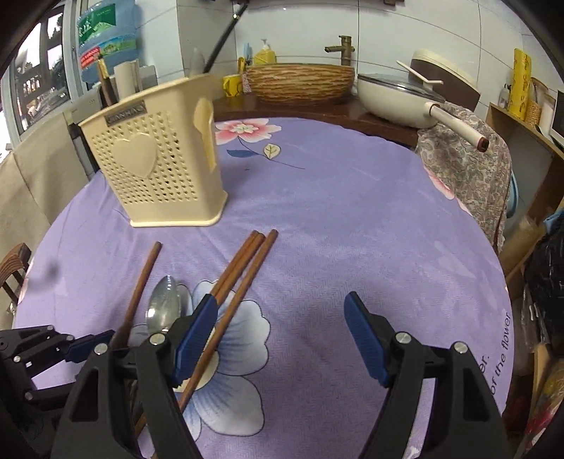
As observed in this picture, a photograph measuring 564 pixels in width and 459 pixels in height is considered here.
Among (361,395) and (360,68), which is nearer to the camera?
(361,395)

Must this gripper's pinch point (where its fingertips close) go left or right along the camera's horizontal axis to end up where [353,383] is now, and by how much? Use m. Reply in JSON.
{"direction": "right", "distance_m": 0.047}

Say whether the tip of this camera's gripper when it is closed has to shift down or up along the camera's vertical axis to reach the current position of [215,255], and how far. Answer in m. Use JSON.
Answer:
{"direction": "up", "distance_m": 0.021}

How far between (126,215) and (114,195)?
3.52 inches

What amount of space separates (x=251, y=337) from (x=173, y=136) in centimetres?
17.2

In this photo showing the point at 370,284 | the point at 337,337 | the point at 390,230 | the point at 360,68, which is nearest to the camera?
the point at 337,337

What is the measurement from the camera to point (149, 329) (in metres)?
0.139

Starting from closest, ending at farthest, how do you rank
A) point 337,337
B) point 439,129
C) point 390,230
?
point 337,337
point 390,230
point 439,129

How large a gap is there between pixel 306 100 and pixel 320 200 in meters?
0.489

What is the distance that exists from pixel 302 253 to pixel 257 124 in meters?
0.384

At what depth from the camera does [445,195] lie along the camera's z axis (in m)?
0.243

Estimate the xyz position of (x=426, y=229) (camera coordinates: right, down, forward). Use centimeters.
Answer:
(15.6, -1.0, 19.6)

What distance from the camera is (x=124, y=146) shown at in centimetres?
15.1

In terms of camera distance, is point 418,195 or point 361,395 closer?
point 361,395

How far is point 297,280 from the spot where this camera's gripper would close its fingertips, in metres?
0.049

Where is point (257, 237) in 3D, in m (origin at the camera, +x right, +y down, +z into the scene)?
(-0.023, -0.002, 0.208)

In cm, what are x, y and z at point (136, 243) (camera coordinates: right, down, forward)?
(-17.3, 0.5, 21.6)

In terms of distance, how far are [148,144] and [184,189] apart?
0.196 ft

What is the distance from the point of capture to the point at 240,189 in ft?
0.891

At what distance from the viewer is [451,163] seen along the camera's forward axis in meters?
0.436

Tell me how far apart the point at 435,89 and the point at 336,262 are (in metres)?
0.653

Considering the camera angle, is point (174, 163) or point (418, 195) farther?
point (418, 195)

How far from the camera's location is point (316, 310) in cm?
15.6

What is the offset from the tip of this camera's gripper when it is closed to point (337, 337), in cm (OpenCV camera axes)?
(3.9, 3.3, 1.1)

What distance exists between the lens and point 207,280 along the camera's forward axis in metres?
0.182

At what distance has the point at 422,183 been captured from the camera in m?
0.249

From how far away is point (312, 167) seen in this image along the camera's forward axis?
29.8cm
